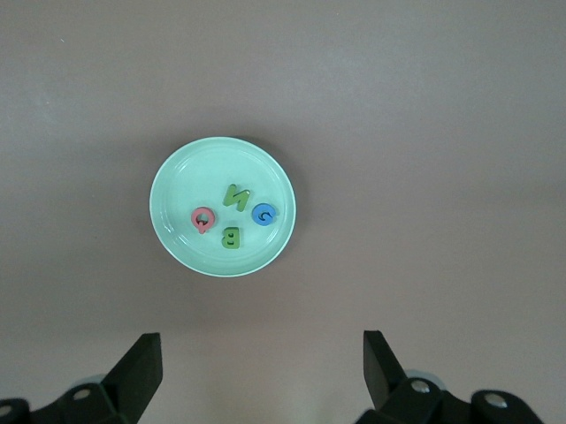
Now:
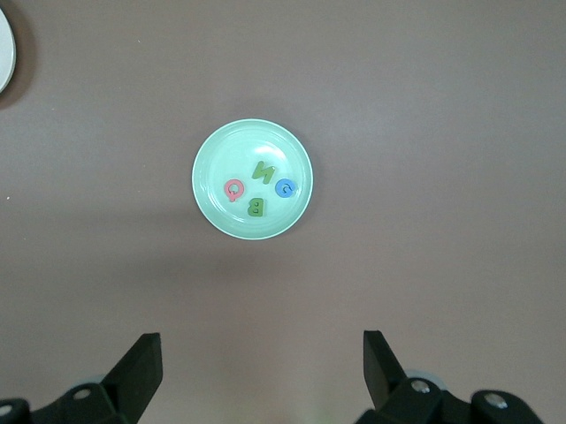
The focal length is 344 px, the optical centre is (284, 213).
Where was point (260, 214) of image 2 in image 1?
[236, 245]
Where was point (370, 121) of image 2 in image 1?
[365, 128]
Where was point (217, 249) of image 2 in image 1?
[190, 285]
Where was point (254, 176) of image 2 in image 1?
[225, 202]
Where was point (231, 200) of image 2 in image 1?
[200, 231]
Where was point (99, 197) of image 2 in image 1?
[44, 235]
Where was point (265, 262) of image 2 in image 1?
[247, 297]
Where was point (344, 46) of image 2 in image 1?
[328, 33]
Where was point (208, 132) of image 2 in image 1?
[164, 152]
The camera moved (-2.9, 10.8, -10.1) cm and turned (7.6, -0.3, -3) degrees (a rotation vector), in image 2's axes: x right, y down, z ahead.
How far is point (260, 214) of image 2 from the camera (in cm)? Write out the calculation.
Match in image 1: (236, 245)
Lens distortion: small
With the camera's turn undone = (236, 245) rotated by (-7.6, 0.3, 3) degrees = (234, 289)
Disparity in y = 289 - 214 = 75 px
Pixels from centre = 289 - 213 = 76 px
Depth = (focal length · move down - pixels from centre · move ahead) / disparity = (344 · 10.8 - 76 · (-10.1)) / 75 = (3715.2 - (-767.6)) / 75 = 4482.8 / 75 = 59.8 cm
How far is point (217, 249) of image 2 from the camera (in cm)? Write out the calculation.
Match in image 1: (190, 285)
Lens distortion: small
With the camera's turn undone = (190, 285) rotated by (-7.6, 0.3, 3) degrees = (184, 329)
Disparity in y = 329 - 249 = 80 px
Pixels from centre = 329 - 213 = 116 px
Depth = (focal length · move down - pixels from centre · move ahead) / disparity = (344 · 10.8 - 116 · (-10.1)) / 80 = (3715.2 - (-1171.6)) / 80 = 4886.8 / 80 = 61.1 cm
